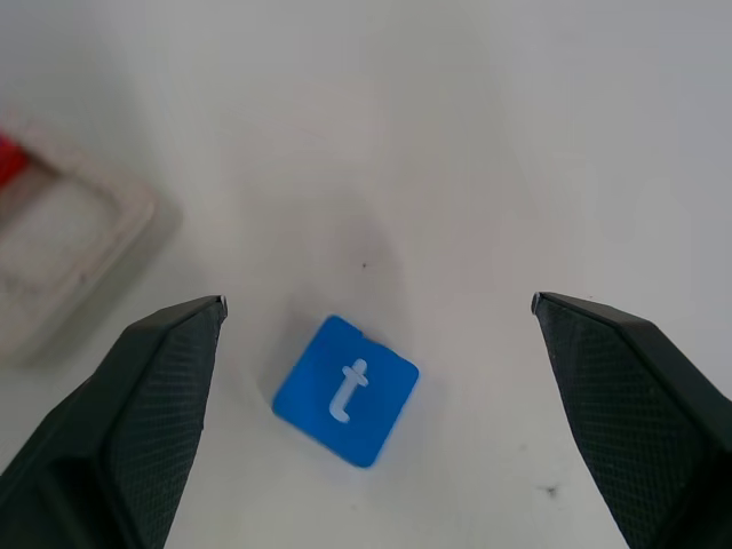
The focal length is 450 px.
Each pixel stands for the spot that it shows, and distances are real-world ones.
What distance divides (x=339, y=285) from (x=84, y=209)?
0.271ft

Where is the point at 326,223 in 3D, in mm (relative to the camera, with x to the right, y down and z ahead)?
(-12, -18, 158)

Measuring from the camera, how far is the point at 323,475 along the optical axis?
0.128 meters

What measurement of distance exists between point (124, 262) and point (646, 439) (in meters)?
0.139

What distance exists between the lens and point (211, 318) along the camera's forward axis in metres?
0.099

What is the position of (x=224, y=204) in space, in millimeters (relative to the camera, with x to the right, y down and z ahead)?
(-46, -24, 152)

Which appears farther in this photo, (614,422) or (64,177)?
(64,177)

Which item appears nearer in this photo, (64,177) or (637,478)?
(637,478)

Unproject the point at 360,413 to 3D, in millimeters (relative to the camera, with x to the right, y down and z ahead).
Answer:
(0, 38, 124)

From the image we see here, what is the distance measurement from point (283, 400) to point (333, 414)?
14 millimetres

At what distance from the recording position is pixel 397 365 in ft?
0.429

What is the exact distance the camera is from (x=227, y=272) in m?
0.144

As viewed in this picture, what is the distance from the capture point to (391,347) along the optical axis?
0.146 m

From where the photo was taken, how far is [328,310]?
147 millimetres

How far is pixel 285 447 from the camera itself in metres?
0.129

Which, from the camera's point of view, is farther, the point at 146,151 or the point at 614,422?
the point at 146,151

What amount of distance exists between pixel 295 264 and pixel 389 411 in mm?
56

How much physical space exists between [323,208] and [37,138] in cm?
9.2

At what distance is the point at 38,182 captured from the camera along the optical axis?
0.139m

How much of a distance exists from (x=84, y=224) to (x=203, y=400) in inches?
3.13

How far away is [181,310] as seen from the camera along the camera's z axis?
90mm
